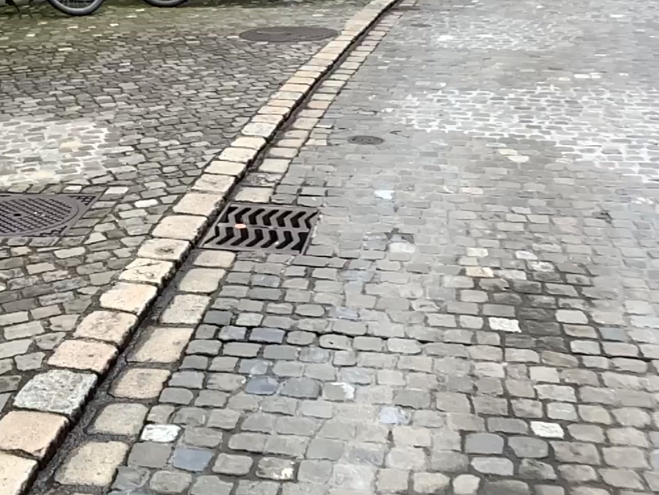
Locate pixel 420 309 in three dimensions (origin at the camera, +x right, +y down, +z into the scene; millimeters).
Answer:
(281, 188, 3436)

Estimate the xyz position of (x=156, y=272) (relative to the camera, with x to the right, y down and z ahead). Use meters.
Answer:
(-0.56, 0.08, 3.53)

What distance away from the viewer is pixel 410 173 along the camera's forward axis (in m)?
4.69

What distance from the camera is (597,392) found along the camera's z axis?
9.81 ft

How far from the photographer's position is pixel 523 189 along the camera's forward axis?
4.56m

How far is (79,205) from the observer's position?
4153 mm

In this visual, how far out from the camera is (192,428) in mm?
2714

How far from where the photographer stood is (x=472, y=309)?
11.3 feet

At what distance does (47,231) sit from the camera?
388cm

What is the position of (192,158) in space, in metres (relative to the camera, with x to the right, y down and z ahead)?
(-0.59, -0.38, 4.74)

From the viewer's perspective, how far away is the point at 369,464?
103 inches

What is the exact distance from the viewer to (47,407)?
106 inches
